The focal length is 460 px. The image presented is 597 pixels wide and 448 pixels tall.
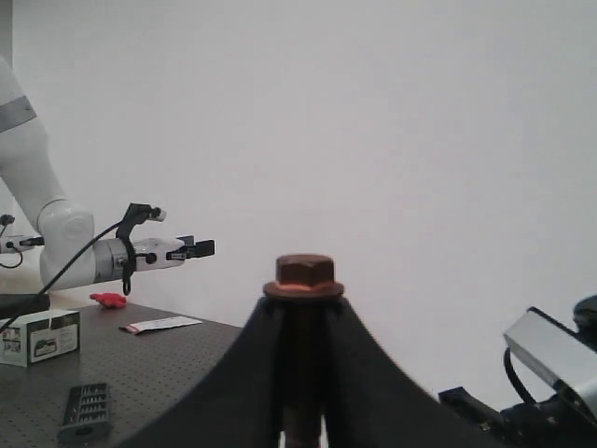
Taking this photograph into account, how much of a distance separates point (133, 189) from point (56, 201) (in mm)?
859

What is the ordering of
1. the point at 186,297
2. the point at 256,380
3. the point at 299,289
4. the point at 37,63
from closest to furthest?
the point at 256,380, the point at 299,289, the point at 186,297, the point at 37,63

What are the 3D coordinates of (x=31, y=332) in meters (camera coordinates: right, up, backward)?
(-0.561, -0.269, -0.975)

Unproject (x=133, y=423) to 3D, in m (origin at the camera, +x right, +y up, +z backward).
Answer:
(-0.245, -0.326, -0.692)

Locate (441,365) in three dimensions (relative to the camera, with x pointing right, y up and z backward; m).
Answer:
(0.269, -0.303, -0.873)

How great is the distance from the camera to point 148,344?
112.4cm

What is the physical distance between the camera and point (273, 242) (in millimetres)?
1169

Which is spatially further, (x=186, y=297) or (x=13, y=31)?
(x=13, y=31)

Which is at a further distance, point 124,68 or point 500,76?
point 124,68

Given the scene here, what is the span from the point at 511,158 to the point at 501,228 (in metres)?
0.121

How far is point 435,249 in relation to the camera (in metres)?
0.882

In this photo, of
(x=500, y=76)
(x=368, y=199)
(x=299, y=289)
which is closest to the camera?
(x=299, y=289)

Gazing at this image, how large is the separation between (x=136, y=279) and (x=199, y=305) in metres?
0.374

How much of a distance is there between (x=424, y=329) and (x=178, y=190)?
0.846 meters

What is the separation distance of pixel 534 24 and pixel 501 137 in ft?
0.618

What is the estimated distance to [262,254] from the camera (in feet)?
3.932

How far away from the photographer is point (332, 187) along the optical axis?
1.045 meters

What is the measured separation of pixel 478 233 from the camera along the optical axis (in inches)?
32.57

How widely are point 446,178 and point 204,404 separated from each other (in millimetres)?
851

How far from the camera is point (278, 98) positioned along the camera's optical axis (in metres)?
1.146

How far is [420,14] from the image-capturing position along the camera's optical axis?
2.975 feet

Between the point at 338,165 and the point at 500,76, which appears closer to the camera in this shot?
the point at 500,76

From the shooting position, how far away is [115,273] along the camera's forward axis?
0.782m
